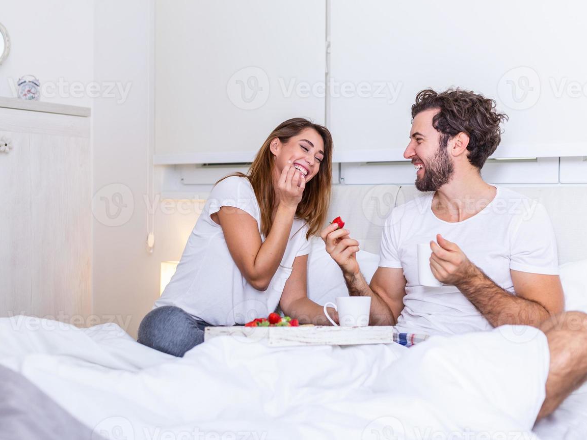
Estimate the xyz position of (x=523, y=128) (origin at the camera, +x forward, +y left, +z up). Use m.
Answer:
(2.24, -0.79, 0.32)

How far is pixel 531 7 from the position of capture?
2.22m

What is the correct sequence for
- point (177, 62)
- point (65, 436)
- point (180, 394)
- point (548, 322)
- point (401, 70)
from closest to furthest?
point (65, 436)
point (180, 394)
point (548, 322)
point (401, 70)
point (177, 62)

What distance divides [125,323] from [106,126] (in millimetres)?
948

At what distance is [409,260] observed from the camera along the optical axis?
2080mm

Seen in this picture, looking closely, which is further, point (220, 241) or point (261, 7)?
point (261, 7)

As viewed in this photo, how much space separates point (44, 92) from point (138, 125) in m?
0.45

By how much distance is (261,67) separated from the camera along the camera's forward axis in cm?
282

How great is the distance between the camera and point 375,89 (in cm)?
253

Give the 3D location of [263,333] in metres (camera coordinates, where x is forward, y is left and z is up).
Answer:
(1.60, 0.07, -0.28)

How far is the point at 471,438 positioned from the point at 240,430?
1.42 ft

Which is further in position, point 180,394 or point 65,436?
point 180,394

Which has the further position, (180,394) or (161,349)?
(161,349)

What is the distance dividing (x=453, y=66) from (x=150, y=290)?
1.77 metres

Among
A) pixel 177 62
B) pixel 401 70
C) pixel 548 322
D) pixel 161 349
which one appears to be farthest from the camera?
pixel 177 62

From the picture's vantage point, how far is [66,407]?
3.42 feet

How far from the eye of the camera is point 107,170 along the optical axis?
9.90 ft

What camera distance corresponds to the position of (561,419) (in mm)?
1473

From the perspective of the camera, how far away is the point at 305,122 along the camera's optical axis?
2308mm

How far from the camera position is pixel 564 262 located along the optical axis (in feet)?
6.64

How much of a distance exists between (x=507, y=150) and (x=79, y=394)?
168 cm

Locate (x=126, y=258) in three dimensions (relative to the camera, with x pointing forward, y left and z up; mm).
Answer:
(3112, 804, -188)

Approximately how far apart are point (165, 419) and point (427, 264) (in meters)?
0.85
